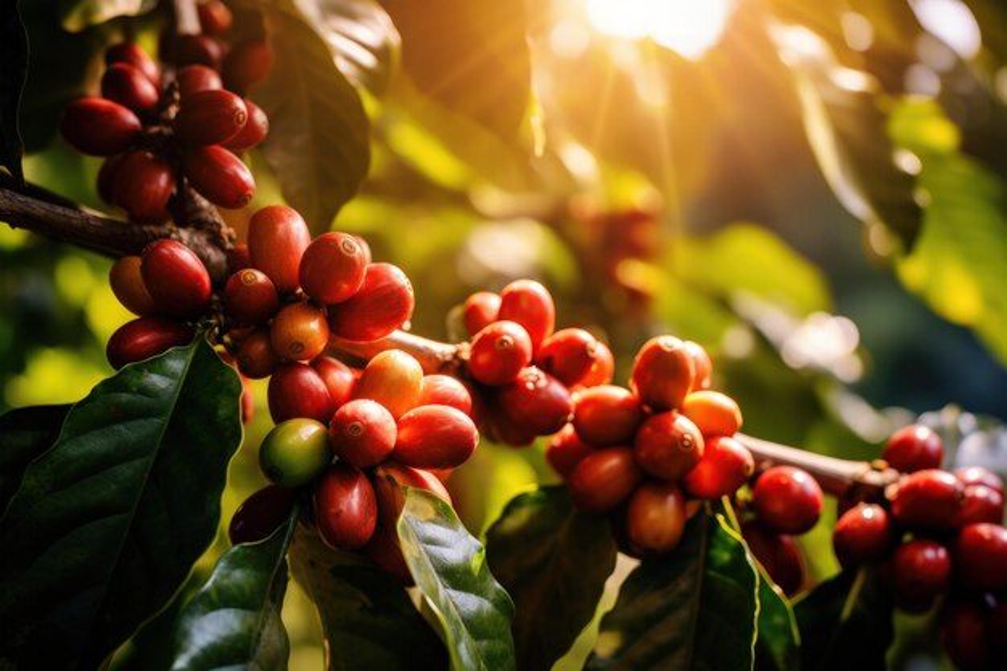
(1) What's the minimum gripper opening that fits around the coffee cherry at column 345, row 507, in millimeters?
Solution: 11 mm
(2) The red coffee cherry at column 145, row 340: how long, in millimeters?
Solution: 16 mm
